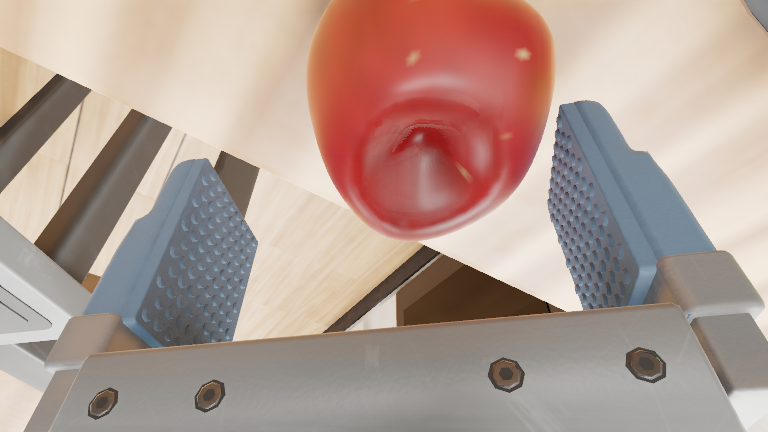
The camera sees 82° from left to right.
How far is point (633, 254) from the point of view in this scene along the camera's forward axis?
0.254 ft

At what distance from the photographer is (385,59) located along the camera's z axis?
83 millimetres

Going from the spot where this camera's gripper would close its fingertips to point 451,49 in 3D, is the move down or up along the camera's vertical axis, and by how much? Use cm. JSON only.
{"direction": "up", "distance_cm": 2.1}

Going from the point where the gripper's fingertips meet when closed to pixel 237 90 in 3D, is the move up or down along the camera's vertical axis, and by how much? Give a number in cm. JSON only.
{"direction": "up", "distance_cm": 3.3}

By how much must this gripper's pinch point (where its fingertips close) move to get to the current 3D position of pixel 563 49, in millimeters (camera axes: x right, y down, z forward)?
(56, -43, 8)

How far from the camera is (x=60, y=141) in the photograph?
128.3 centimetres

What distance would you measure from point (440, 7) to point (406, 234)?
0.049m

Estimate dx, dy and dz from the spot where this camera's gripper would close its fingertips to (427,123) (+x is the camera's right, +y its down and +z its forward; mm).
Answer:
(8, -9, -39)

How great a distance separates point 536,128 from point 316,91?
48mm

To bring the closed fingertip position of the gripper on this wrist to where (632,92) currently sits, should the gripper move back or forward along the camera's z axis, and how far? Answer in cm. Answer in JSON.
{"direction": "forward", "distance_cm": 1.9}

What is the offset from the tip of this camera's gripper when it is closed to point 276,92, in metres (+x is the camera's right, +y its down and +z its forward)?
(-0.037, -0.032, 0.020)

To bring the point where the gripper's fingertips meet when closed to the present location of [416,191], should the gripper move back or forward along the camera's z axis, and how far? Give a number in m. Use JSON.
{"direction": "back", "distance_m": 0.029}

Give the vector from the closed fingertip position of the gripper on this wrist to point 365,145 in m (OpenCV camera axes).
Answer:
(-0.004, -0.005, -0.041)

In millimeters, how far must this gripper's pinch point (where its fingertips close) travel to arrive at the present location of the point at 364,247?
1495

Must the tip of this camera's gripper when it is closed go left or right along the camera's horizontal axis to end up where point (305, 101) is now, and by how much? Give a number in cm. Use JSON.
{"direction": "left", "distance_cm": 2.8}

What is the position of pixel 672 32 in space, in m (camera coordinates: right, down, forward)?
(0.088, -0.056, 0.135)

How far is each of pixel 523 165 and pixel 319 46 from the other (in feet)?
0.171

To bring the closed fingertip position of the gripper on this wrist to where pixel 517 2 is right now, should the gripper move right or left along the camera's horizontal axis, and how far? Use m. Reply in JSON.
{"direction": "right", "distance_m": 0.027}

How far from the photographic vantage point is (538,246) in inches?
8.22

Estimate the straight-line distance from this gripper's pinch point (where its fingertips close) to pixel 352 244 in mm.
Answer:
1485
